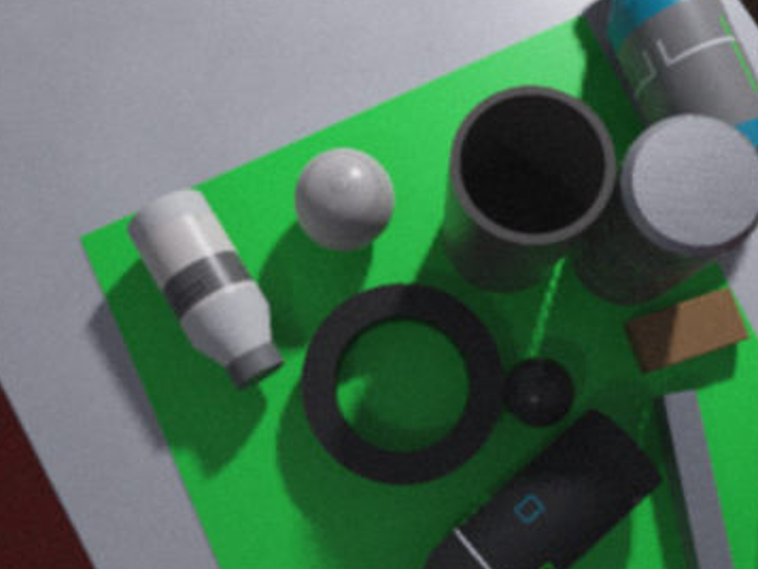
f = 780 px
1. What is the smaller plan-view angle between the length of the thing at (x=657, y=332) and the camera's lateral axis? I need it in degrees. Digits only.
18
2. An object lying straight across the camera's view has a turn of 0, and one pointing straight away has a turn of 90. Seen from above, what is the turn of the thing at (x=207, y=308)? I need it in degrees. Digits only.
59
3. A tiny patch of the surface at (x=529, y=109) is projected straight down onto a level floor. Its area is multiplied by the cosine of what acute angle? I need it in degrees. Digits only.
90
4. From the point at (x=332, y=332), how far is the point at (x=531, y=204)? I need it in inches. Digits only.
6
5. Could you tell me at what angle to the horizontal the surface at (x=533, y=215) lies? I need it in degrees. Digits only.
0
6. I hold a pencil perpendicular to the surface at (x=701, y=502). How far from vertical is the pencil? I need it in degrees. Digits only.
0
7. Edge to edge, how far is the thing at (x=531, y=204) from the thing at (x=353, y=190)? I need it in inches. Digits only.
1
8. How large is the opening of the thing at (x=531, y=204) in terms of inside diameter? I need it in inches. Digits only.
3
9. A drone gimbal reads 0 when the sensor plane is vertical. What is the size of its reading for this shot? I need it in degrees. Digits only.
77
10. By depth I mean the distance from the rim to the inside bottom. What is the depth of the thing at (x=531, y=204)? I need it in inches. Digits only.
4
